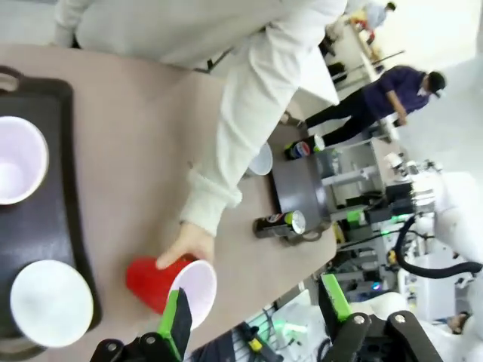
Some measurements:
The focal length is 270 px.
Q1. What's your best estimate of how long the can near (x=287, y=224) is?
A: 0.071 m
B: 0.144 m
C: 0.035 m
D: 0.294 m
A1. B: 0.144 m

Q2. how wide would u say the can near (x=287, y=224) is
A: 0.095 m
B: 0.063 m
A2. B: 0.063 m

Q3. Which object lies further away from the lens, the red cup or the white bowl near (x=260, y=165)?
A: the red cup
B: the white bowl
A3. B: the white bowl

Q4. From the camera, how far is the can near (x=287, y=224)?
A: 0.679 m
B: 0.366 m
C: 0.197 m
A4. A: 0.679 m

